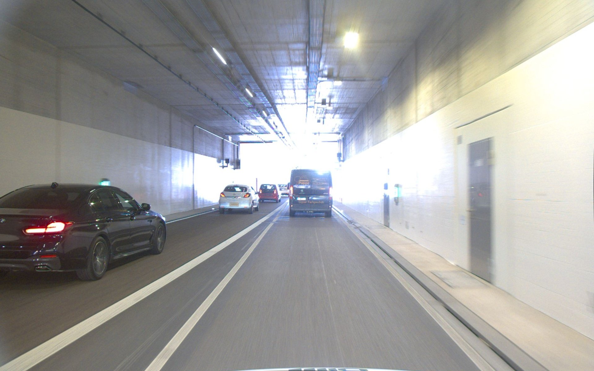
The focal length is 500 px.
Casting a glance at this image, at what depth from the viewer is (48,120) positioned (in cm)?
1290

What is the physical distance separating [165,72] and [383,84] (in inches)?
313

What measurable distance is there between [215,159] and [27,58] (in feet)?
70.6

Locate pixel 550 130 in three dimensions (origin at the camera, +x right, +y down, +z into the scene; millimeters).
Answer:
(2953, -595, 5943)

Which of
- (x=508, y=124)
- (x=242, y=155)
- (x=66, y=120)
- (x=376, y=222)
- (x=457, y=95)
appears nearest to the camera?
(x=508, y=124)

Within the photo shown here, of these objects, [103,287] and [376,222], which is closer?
[103,287]

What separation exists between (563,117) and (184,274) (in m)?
6.32

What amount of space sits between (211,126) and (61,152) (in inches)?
731

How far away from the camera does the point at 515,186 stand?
700 centimetres

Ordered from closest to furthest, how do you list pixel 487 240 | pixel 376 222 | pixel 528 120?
pixel 528 120 < pixel 487 240 < pixel 376 222

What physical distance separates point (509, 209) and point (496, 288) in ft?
3.78

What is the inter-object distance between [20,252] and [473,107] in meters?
7.28

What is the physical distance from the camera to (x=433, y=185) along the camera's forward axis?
456 inches

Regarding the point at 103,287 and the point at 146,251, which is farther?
the point at 146,251

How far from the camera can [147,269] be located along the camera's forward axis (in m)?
9.31

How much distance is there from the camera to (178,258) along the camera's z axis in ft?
34.6

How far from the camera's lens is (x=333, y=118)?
28564 mm

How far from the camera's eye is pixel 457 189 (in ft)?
31.6

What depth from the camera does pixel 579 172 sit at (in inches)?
208

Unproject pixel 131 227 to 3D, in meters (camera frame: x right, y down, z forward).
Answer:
(-3.12, 0.78, 9.17)

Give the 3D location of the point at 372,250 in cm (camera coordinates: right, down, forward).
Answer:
(169, 156, 1196)

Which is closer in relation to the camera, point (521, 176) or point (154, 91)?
point (521, 176)

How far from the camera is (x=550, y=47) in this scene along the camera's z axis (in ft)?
19.4
